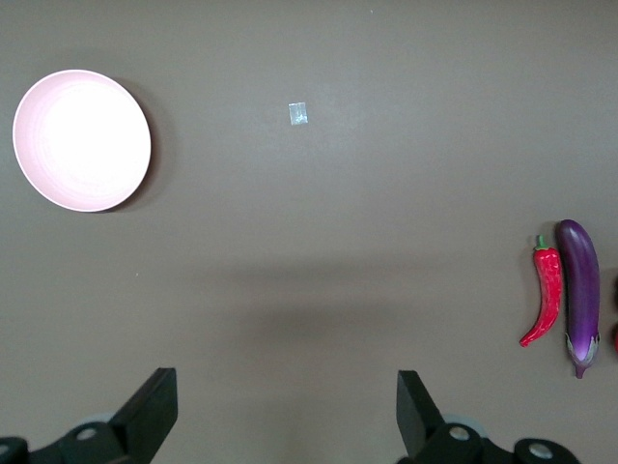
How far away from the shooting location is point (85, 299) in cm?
59.1

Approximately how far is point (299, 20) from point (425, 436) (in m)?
0.551

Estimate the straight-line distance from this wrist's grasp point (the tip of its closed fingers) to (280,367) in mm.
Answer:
463

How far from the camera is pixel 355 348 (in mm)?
592

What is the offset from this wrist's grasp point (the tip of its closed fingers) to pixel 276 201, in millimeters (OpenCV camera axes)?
(-43, -114, 397)

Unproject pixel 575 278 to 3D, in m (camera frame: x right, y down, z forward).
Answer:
(0.387, 0.063, 0.545)

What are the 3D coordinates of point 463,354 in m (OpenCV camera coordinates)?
(0.239, 0.187, 0.590)

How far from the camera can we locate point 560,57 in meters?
0.522

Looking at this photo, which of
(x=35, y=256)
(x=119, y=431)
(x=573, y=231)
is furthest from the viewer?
(x=35, y=256)

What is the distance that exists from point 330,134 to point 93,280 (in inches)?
17.07

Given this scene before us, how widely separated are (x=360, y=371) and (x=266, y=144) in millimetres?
383

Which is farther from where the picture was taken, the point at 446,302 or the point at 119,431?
the point at 446,302

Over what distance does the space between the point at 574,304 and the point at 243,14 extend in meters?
0.641

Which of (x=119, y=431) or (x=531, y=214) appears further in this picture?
(x=531, y=214)

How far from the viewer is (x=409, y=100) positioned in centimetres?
53.6

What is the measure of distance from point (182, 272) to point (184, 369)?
16.3 cm

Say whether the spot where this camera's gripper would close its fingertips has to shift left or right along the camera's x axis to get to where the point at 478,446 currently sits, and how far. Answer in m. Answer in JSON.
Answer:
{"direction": "right", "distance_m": 0.055}

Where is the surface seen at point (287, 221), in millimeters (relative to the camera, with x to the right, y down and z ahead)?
(-37, -22, 566)

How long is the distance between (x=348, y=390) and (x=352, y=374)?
0.028 m

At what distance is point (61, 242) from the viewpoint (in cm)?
57.9

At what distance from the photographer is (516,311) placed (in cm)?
57.8

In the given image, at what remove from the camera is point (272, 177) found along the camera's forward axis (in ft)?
1.825

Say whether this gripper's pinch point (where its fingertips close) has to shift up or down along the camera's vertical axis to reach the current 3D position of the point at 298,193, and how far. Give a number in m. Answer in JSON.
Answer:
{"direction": "up", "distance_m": 0.125}

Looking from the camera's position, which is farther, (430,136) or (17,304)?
(17,304)

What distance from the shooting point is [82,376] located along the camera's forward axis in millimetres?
612

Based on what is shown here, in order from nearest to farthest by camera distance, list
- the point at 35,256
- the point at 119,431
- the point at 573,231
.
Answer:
the point at 119,431, the point at 573,231, the point at 35,256

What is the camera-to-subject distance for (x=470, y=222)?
559 millimetres
